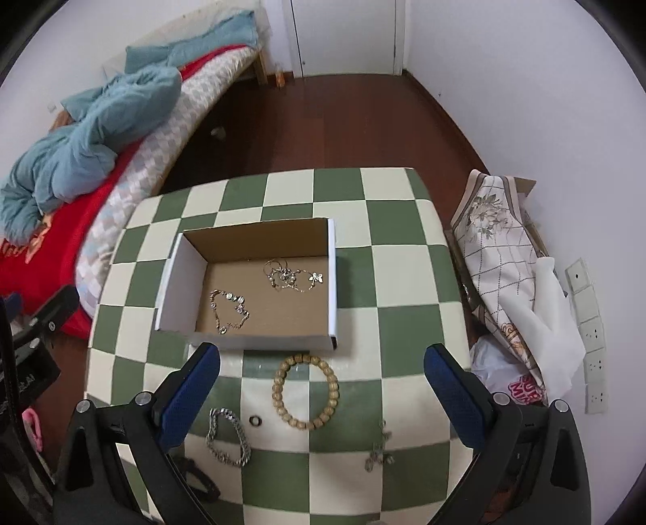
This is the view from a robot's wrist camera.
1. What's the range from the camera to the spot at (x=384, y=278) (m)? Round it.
The spot at (x=384, y=278) sits about 0.29m away.
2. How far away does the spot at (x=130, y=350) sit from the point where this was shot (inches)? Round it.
Estimated at 11in.
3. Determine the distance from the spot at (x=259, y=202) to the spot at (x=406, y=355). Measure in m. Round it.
Somewhere around 0.30m.
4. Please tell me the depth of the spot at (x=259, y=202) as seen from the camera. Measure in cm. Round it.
Maybe 37cm.
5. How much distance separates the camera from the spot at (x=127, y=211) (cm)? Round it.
It's about 43cm away.
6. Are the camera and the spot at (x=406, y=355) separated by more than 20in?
no
